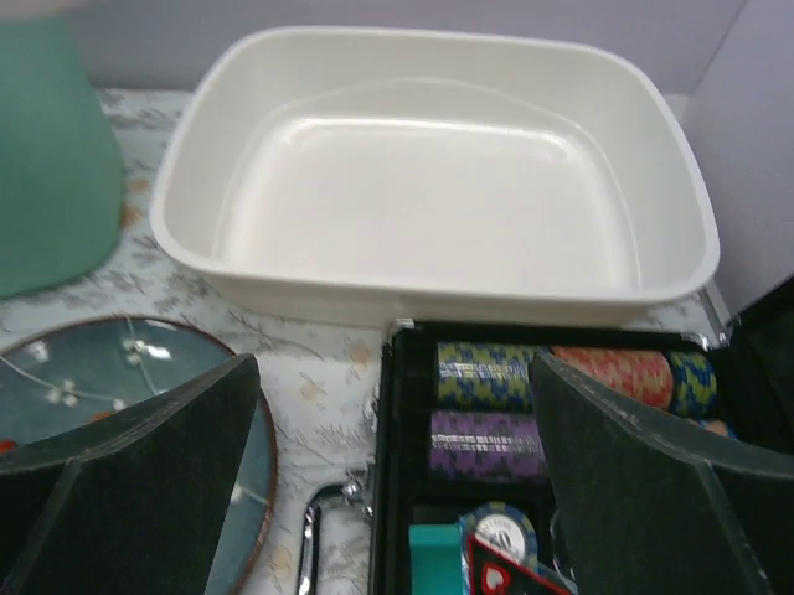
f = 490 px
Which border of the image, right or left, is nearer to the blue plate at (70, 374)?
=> left
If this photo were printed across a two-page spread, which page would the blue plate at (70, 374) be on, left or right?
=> left
